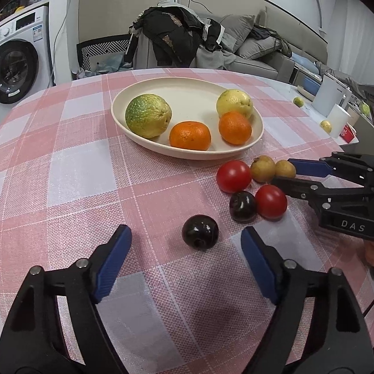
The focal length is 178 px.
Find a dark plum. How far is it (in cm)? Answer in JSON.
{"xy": [200, 231], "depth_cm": 11.2}
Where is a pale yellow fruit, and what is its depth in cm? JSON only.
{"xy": [234, 102], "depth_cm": 19.2}
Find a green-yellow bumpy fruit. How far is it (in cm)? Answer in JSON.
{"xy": [149, 115], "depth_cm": 15.4}
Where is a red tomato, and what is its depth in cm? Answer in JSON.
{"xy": [270, 201], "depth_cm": 13.2}
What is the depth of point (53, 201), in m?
0.127
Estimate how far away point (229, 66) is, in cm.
102.4
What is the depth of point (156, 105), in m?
0.155
